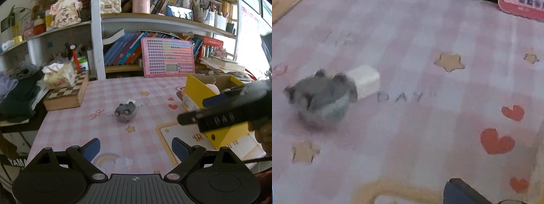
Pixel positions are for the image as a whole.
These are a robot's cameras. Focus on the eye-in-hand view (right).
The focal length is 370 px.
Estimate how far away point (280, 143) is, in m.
0.339
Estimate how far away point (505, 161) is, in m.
0.310
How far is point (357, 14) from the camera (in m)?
0.517
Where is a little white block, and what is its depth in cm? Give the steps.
Location: (366, 80)
Endpoints: (358, 67), (372, 94)
Size in the image = √((372 - 358)² + (94 - 67)²) = 30 px
Physical size ≈ 3.1 cm
Distance from the camera = focal length × physical size / size in the image = 370 × 3.1 / 30 = 38.2 cm
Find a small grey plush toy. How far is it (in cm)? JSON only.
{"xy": [321, 100], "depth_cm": 31.5}
